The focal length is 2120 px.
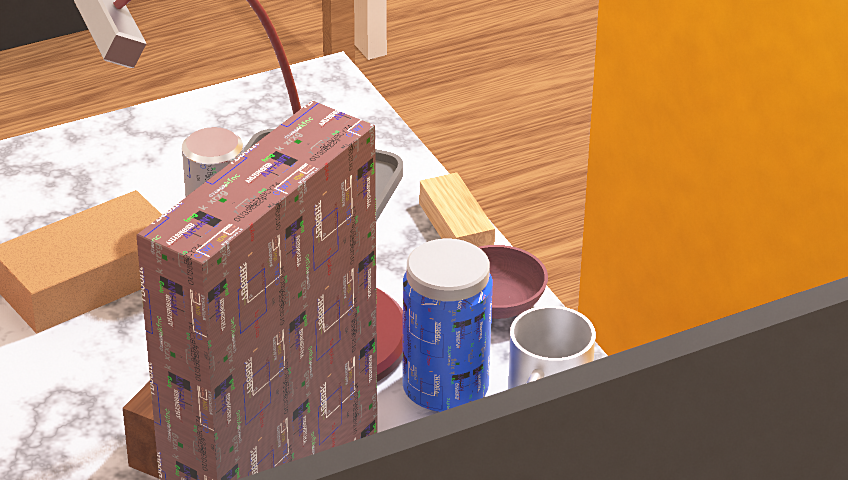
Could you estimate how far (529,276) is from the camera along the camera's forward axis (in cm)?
187.6

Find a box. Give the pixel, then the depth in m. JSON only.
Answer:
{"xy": [266, 304], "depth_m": 1.490}

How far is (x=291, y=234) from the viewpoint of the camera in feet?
4.87

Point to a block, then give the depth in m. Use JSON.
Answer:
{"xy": [455, 210], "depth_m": 1.932}

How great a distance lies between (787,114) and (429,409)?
526mm

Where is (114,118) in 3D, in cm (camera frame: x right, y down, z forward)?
(-30.6, -12.0, 209.3)

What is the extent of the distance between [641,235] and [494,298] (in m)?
0.56

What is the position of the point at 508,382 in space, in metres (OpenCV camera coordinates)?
(0.069, 0.117, 1.737)

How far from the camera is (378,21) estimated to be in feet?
12.20

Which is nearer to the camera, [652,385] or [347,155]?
[652,385]

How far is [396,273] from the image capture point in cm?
190.1

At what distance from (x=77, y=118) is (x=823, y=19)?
6.295 ft

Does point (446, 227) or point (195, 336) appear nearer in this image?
point (195, 336)

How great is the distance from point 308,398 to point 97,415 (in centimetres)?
24.2

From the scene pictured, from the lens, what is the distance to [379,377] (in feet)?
5.83

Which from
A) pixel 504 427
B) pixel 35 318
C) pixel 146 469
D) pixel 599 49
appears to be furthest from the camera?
pixel 599 49

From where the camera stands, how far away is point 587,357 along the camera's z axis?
1697mm

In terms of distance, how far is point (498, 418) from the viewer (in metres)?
1.26

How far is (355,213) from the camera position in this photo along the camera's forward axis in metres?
1.55
